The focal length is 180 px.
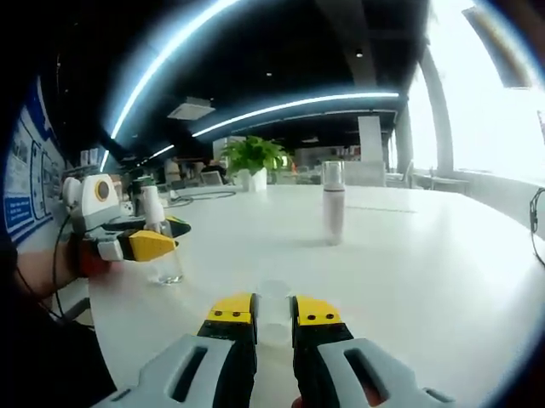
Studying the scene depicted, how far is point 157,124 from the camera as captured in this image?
344.2cm

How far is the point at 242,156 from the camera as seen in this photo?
88.3cm

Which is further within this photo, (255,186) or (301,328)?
(255,186)

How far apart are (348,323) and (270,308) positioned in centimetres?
6.4

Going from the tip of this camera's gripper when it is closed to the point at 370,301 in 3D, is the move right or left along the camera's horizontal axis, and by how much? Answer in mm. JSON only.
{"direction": "right", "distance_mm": 68}

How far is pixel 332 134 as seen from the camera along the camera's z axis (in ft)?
16.73

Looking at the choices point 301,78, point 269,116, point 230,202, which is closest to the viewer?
point 230,202

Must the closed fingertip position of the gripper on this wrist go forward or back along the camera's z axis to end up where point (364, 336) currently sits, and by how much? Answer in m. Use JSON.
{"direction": "back", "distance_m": 0.033}

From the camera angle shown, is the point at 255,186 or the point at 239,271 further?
the point at 255,186

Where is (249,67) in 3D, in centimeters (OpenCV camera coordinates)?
(-52.1, -239.9, 230.7)

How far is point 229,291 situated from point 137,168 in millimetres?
6563

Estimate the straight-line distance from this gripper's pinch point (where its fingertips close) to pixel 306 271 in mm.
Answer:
74

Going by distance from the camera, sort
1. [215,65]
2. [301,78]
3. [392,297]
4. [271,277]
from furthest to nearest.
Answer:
1. [301,78]
2. [215,65]
3. [271,277]
4. [392,297]

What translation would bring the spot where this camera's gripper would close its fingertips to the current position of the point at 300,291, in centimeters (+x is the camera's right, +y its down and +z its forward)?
(0.8, 2.4, 3.6)

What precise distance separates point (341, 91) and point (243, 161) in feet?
11.68

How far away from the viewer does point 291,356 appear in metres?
0.09

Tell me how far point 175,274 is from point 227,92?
3874mm

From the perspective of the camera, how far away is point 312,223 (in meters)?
0.38

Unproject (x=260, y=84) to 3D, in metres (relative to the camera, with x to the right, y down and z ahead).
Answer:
(-0.387, -2.440, 2.880)

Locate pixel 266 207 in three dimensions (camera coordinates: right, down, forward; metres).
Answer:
(-0.041, -0.007, 0.560)

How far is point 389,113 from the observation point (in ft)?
13.16

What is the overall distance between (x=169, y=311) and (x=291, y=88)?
3979 mm

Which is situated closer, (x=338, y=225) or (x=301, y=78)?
(x=338, y=225)

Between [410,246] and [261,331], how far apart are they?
9.56 inches

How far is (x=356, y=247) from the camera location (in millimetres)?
244

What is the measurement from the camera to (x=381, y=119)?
14.559 ft

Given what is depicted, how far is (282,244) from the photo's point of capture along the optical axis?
0.916 ft
